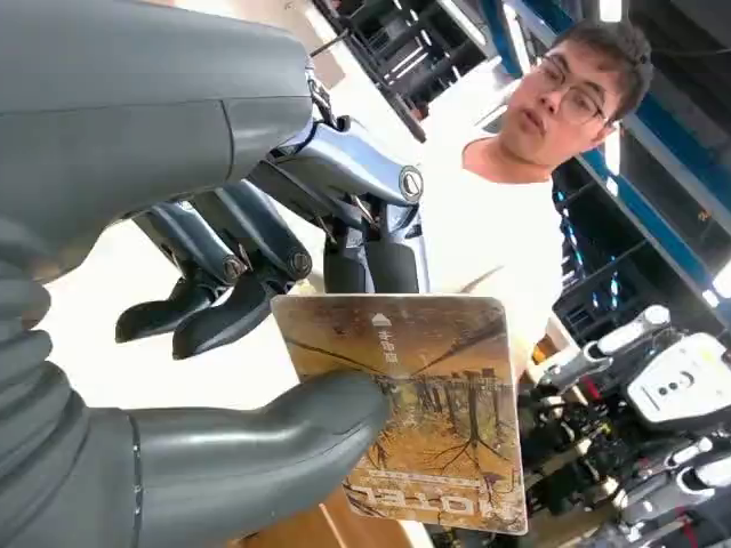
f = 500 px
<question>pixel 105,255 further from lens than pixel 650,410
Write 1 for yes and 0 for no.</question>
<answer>0</answer>
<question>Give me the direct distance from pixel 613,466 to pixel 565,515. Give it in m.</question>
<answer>0.31 m.</answer>
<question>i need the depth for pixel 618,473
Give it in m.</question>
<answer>1.77 m.</answer>
